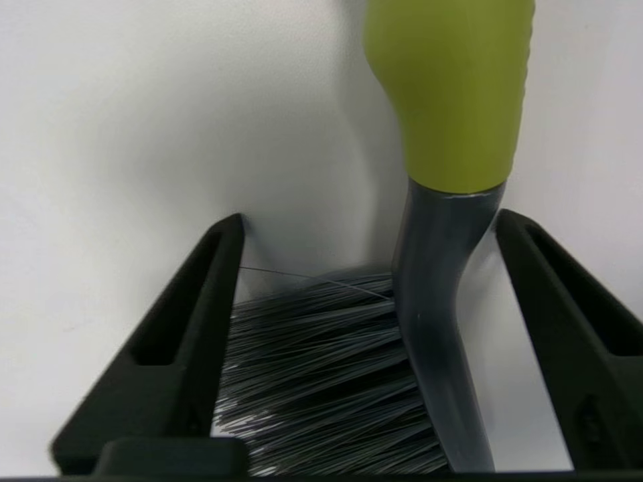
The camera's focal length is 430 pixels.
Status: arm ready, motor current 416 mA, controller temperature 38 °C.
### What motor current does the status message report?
416 mA

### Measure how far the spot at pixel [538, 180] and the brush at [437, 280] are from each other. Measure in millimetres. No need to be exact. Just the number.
44

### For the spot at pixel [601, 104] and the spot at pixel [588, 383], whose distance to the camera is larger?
spot at pixel [601, 104]

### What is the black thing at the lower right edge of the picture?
A gripper finger

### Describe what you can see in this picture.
A brush with a green and dark grey handle and dark bristles is seen up close against a pale, plain surface. Two black gripper fingers reach in from the lower left and lower right, on either side of the brush's neck.

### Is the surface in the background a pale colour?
Yes, it is.

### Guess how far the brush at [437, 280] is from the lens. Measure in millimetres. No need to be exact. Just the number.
96

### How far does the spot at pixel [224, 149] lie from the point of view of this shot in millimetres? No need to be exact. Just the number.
110

